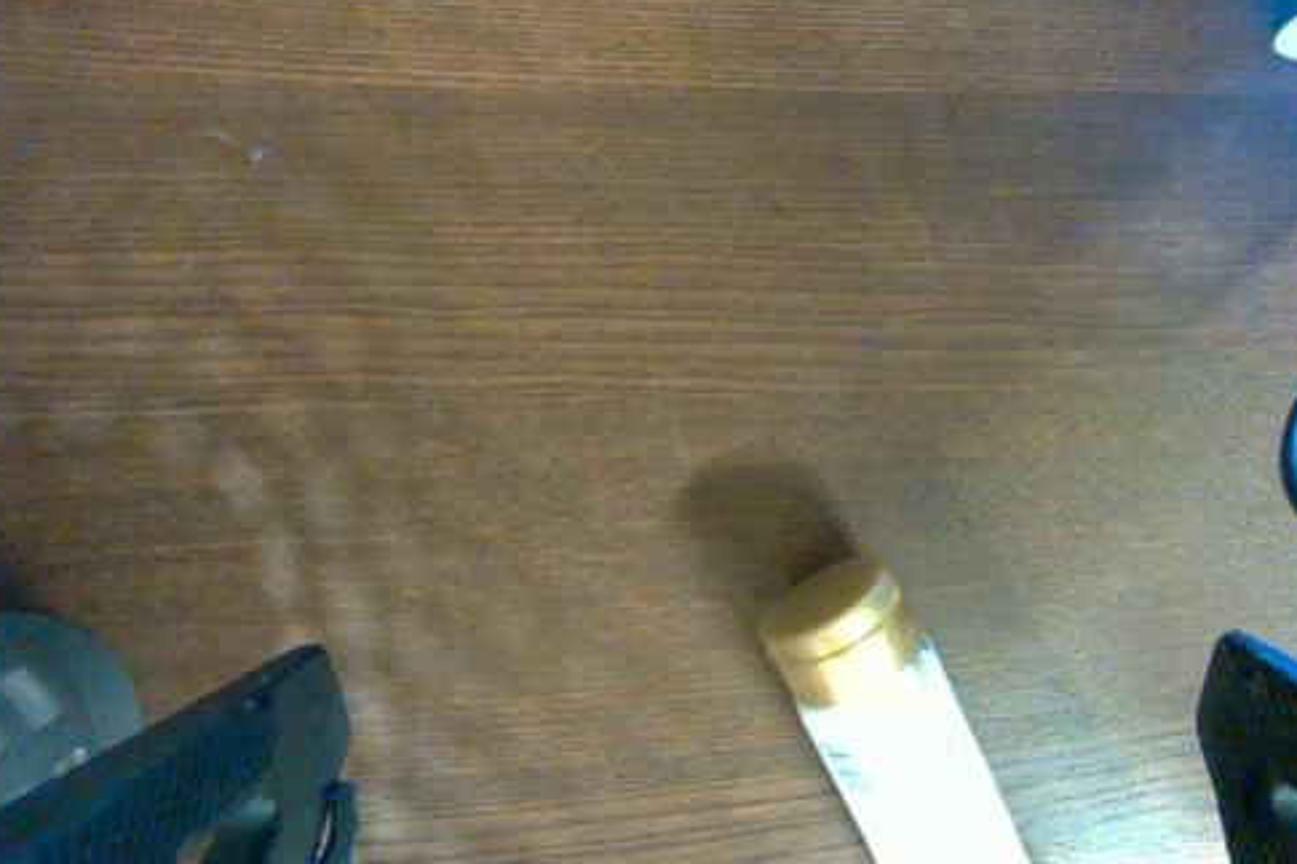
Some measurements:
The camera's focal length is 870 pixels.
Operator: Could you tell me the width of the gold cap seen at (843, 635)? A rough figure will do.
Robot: ~4 cm.
